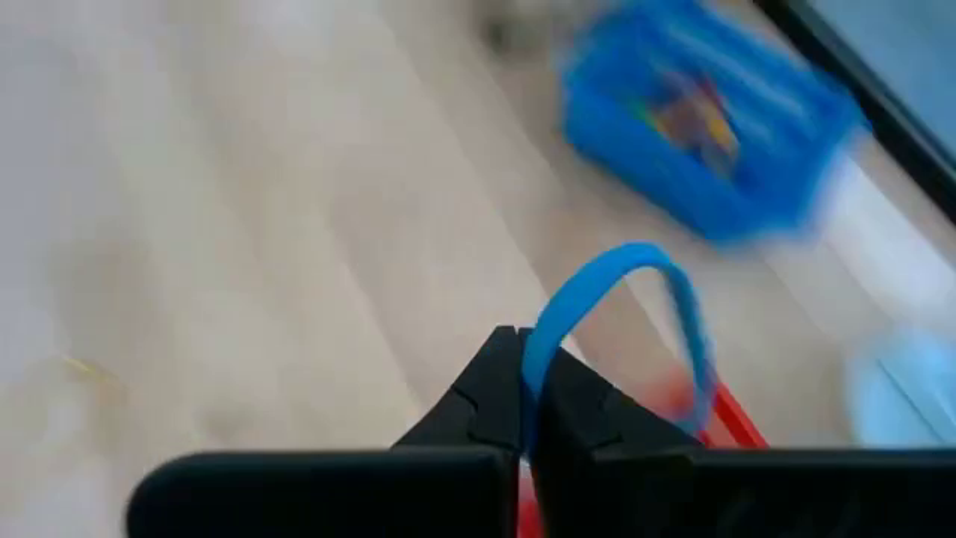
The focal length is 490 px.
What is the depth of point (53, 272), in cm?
25.1
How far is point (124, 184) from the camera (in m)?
0.27
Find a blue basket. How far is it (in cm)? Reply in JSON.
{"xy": [795, 114], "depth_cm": 30.9}
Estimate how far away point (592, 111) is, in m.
0.27
